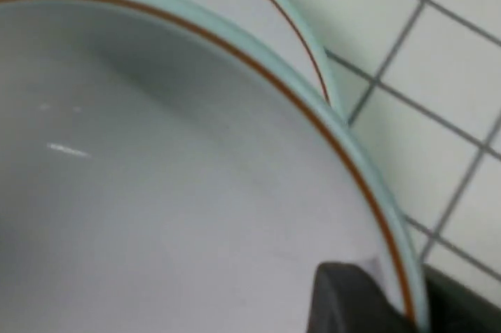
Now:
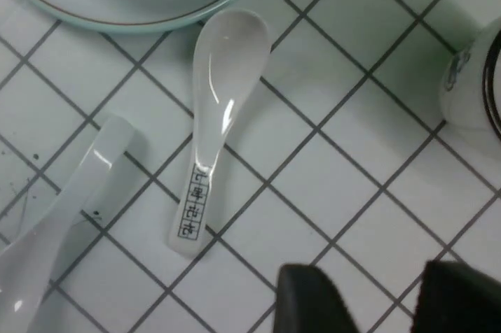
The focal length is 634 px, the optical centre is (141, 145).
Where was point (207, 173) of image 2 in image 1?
out of view
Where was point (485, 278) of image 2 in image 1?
on the gripper
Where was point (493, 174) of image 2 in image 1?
out of view
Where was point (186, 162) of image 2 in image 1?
out of view
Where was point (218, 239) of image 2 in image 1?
out of view
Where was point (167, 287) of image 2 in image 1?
out of view
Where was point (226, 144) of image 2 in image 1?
out of view
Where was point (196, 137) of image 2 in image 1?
out of view
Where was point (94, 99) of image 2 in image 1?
out of view
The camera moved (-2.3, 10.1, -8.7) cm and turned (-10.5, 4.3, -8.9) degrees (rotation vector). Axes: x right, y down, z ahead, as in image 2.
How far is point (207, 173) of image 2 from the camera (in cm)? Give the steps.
In image 1: out of view, so can't triangulate
Depth ≈ 34.1 cm
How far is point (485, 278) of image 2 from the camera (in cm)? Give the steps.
In image 1: it moves with the camera, so can't triangulate
Depth ≈ 10.0 cm
